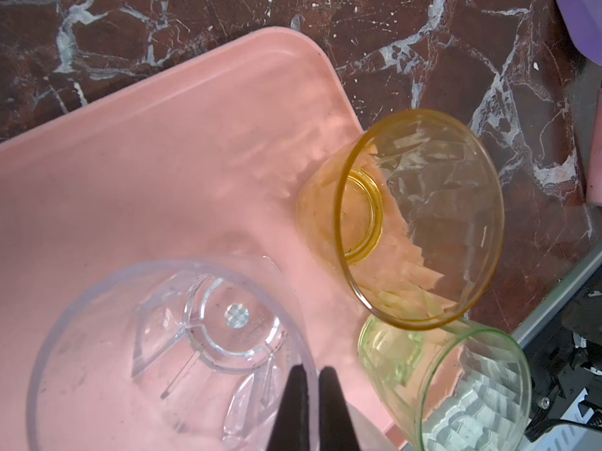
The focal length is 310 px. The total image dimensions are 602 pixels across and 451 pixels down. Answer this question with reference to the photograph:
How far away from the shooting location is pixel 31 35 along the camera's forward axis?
0.16 metres

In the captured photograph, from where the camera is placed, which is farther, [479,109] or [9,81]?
[479,109]

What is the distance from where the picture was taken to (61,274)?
0.17 m

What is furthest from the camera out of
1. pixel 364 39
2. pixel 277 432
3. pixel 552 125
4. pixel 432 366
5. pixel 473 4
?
pixel 552 125

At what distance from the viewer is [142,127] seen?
17.2cm

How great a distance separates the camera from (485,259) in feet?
0.44

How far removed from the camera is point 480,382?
0.18 m

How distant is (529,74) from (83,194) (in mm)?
350

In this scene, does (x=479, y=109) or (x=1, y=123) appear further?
(x=479, y=109)

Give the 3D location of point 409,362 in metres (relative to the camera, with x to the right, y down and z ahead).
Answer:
(0.057, 0.066, 0.159)

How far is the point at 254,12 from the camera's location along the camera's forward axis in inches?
7.43

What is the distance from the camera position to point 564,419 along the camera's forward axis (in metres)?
0.27

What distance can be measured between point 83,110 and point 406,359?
0.20 metres

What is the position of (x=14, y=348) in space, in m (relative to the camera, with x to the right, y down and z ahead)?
(-0.140, 0.056, 0.163)

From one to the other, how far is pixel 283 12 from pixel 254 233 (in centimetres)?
13.4

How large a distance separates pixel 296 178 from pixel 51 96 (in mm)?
135

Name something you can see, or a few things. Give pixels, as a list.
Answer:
- clear glass (168,354)

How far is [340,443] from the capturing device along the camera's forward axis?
6.6 centimetres
